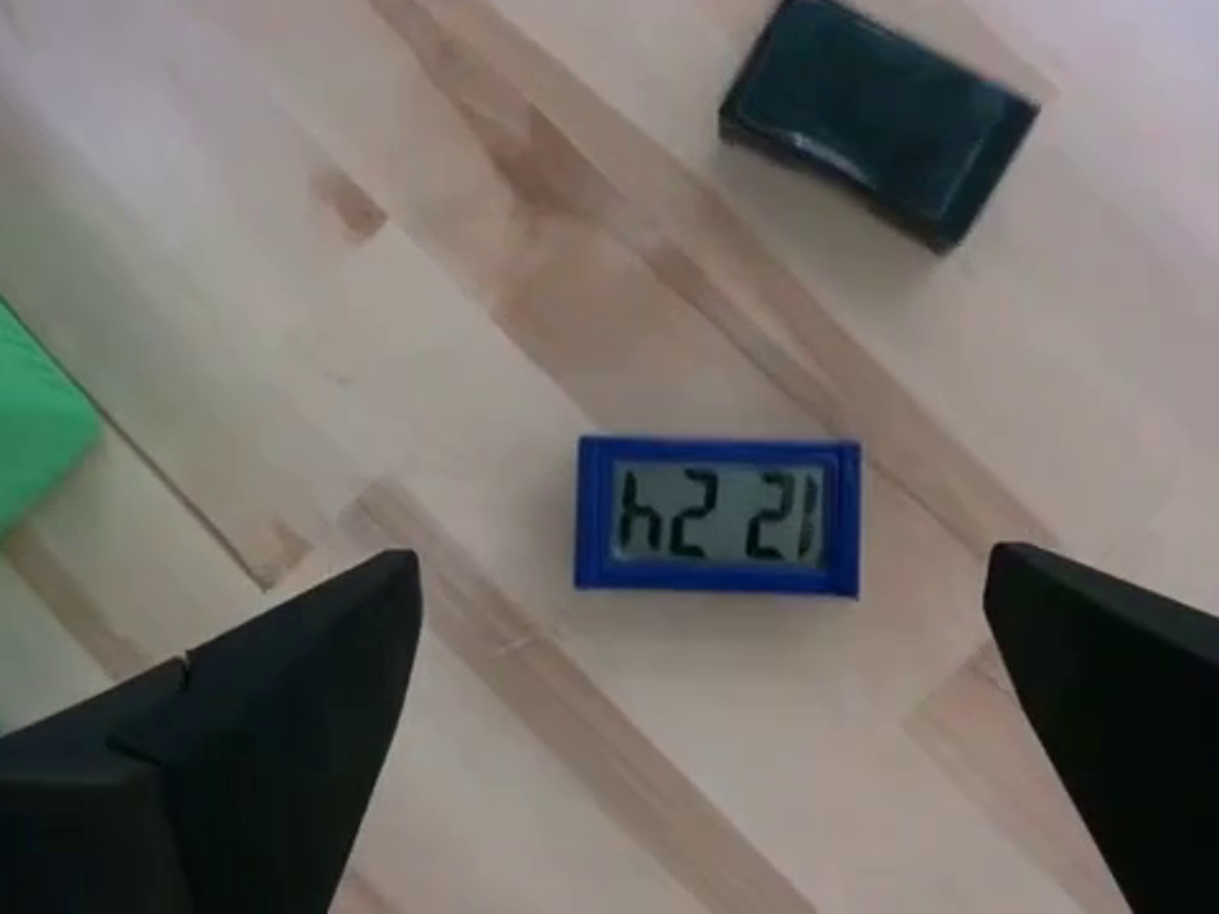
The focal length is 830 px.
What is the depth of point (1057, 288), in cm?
18.9
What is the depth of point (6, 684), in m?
0.208
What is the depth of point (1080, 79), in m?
0.190
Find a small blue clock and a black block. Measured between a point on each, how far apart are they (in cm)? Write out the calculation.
Small blue clock: at (719, 516), depth ≈ 18.1 cm
Black block: at (879, 115), depth ≈ 17.7 cm
Difference across the image ≈ 9.3 cm
Depth difference = 18.1 - 17.7 = 0.4 cm
Straight-line distance = sqrt(difference across the image^2 + depth difference^2) = sqrt(9.3^2 + 0.4^2) = 9.3 cm
